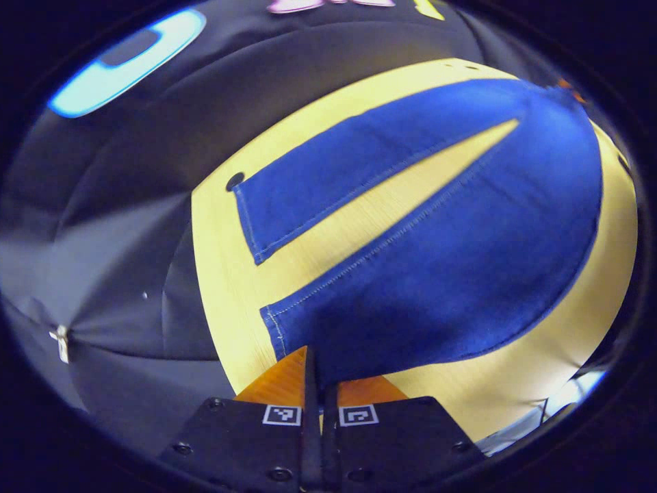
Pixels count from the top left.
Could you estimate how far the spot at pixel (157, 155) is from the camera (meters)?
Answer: 0.320 meters
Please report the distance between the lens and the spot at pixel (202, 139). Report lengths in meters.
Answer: 0.350 meters
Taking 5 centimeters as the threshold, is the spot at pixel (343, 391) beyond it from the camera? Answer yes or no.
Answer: yes
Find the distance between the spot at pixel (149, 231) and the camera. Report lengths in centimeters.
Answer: 41.4 centimeters
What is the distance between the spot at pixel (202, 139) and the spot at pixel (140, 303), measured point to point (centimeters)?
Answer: 46.9 centimeters
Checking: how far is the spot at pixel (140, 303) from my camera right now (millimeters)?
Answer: 382 millimeters
